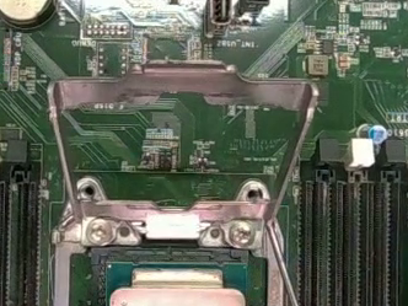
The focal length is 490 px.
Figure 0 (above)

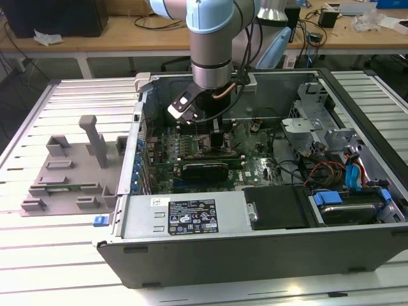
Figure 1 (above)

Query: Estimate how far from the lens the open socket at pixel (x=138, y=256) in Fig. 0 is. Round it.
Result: 0.16 m
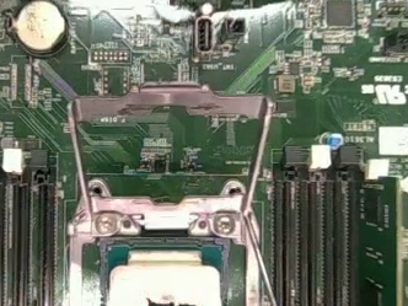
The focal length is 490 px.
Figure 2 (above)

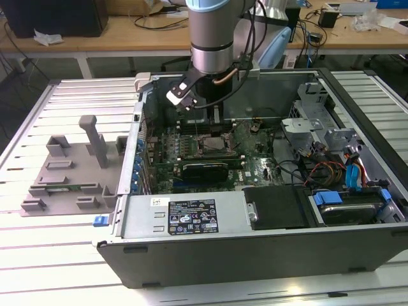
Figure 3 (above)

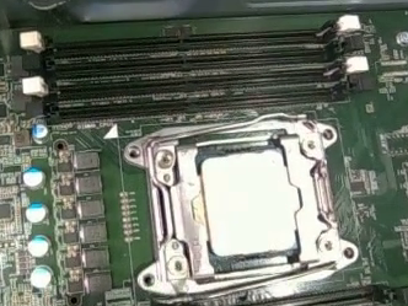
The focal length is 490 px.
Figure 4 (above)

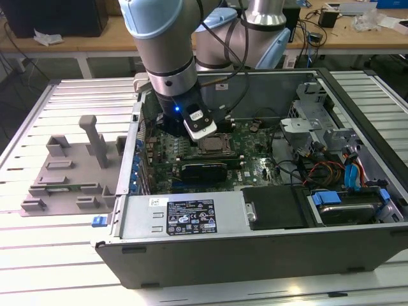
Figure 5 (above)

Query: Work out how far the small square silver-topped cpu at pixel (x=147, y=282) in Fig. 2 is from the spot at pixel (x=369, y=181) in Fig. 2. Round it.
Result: 0.09 m
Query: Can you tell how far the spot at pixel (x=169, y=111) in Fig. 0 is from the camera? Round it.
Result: 0.16 m
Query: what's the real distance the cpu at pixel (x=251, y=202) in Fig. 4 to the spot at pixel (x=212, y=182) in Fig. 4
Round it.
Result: 0.02 m
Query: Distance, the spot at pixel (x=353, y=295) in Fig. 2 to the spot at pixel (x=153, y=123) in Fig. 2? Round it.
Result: 0.10 m
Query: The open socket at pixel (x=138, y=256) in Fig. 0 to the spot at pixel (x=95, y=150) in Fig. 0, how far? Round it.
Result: 0.04 m
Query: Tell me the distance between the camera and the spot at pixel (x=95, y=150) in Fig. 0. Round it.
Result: 0.16 m
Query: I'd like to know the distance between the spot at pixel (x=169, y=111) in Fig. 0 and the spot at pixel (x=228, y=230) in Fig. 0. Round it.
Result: 0.04 m
